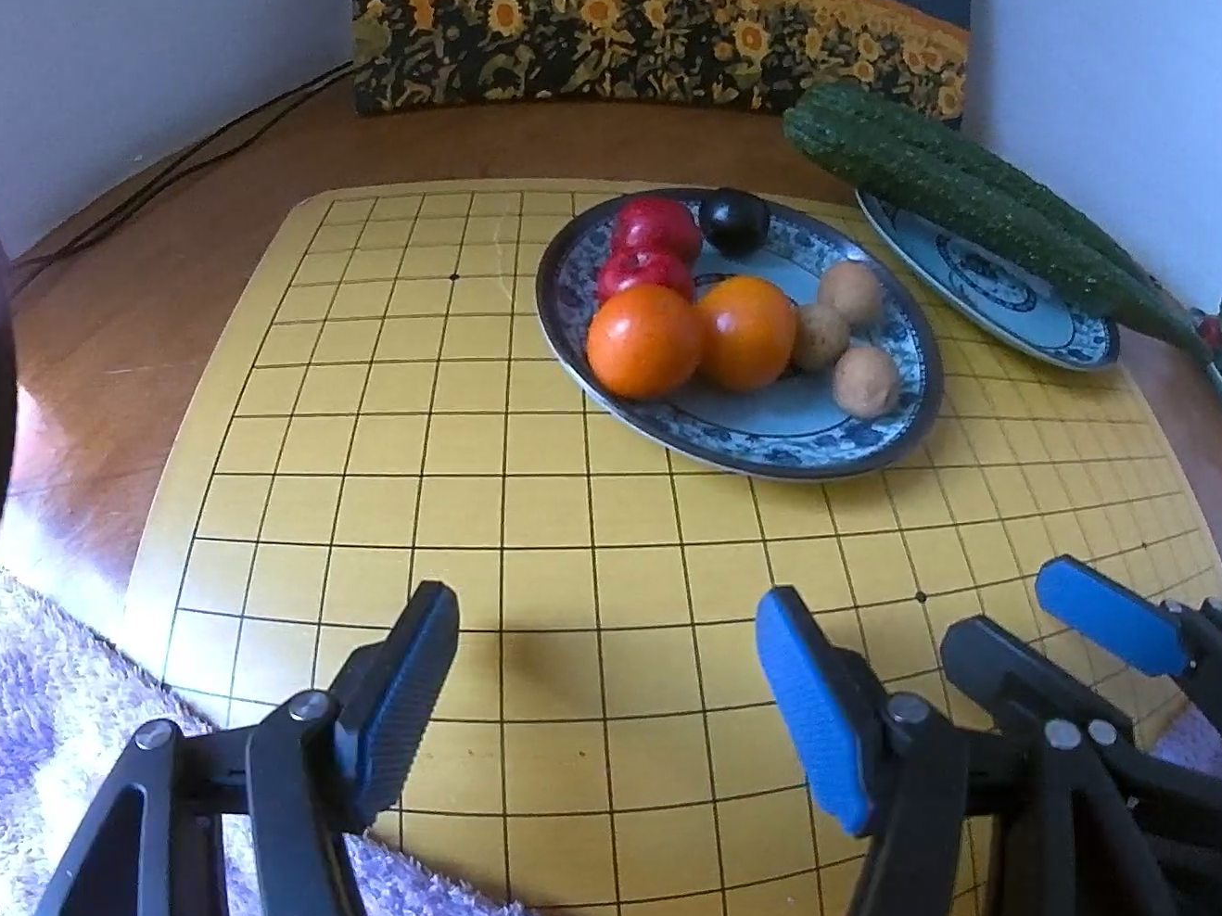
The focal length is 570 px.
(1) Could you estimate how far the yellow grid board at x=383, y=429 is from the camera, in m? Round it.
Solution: 0.16
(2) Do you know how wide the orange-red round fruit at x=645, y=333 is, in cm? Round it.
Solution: 3
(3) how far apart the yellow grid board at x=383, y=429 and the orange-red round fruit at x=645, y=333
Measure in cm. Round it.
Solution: 8
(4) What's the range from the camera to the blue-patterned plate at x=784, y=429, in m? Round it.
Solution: 0.17
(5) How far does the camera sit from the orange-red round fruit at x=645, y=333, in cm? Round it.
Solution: 14
